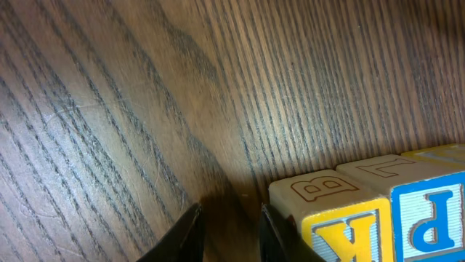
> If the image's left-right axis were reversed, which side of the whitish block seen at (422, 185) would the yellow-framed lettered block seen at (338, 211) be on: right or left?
right
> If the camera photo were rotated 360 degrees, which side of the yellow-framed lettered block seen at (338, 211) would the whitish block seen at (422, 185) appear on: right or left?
right
